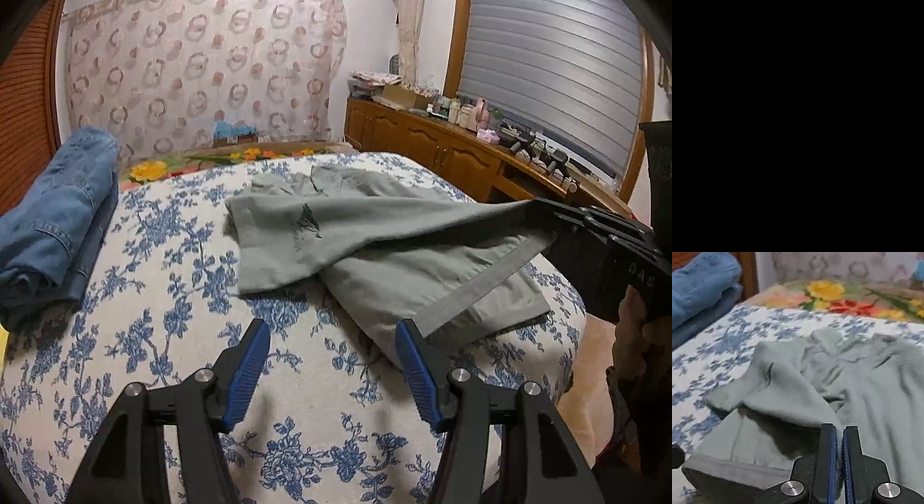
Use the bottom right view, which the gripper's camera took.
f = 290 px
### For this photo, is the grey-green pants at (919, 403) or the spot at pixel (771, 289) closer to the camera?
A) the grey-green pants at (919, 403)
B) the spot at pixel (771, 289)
A)

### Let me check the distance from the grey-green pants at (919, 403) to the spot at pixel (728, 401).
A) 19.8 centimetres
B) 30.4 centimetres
A)

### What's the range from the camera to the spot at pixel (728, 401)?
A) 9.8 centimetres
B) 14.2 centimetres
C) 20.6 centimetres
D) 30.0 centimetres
D)

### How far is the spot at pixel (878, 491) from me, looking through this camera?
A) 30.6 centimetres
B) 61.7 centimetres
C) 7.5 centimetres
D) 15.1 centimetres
C)

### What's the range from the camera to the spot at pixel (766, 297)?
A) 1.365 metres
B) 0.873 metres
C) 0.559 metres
A)

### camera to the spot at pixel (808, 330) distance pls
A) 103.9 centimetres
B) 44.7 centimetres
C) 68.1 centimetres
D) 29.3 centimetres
B)

